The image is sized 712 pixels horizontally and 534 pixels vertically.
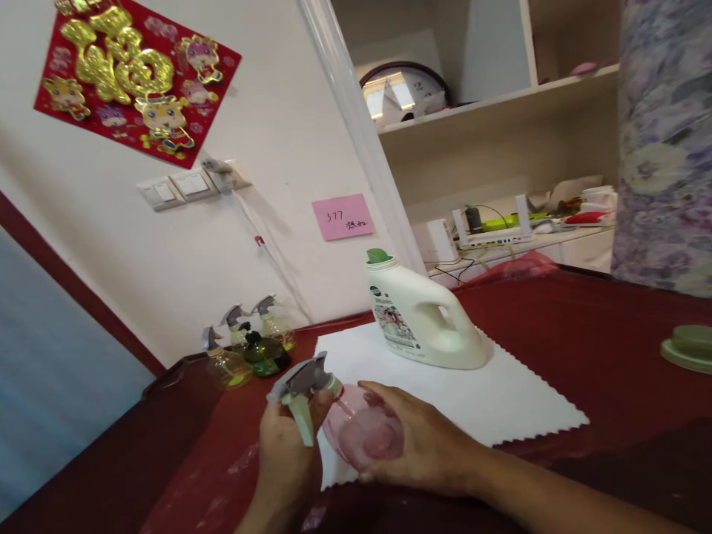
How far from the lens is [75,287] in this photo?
665 mm

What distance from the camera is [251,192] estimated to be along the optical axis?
0.58 m

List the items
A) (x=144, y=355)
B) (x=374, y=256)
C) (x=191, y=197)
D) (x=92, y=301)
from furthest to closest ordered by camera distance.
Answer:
(x=144, y=355), (x=92, y=301), (x=191, y=197), (x=374, y=256)

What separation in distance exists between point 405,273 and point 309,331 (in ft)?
1.46

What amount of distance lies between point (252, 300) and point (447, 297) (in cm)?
52.6

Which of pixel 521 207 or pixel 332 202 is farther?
pixel 521 207

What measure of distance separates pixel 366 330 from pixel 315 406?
38.2cm

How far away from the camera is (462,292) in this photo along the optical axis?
665mm

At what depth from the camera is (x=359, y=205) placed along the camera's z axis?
0.60m

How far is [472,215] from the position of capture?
3.057ft

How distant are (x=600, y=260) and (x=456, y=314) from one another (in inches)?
29.86

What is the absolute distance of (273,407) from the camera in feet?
0.79

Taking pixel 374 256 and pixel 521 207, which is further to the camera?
pixel 521 207

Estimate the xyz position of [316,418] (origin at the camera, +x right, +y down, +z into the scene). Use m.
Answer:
(-0.038, 0.195, 0.229)

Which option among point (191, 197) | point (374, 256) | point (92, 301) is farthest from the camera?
point (92, 301)

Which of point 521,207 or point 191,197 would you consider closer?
point 191,197

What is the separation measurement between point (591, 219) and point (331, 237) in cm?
80.2

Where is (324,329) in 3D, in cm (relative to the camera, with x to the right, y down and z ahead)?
(-9.3, 24.0, 68.2)

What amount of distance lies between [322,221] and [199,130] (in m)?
0.38

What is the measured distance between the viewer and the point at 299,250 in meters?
0.63

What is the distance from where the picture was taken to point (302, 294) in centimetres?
67.9

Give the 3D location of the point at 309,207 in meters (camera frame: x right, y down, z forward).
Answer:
(-0.122, -0.204, 0.603)

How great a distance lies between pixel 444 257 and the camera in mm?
723
